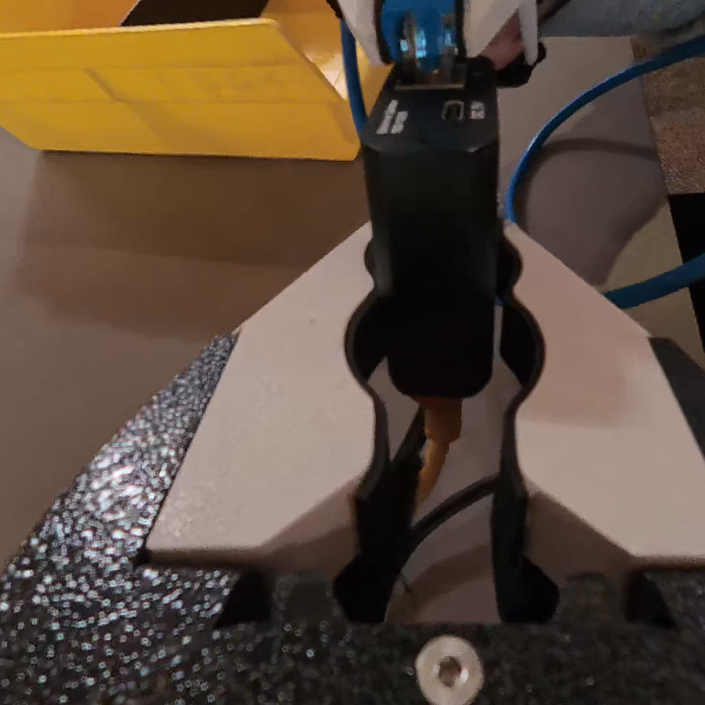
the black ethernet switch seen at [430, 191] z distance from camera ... 3.3 inches
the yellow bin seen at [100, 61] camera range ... 11.9 inches
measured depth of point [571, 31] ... 9.0 inches
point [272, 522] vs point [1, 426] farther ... Point [1, 426]
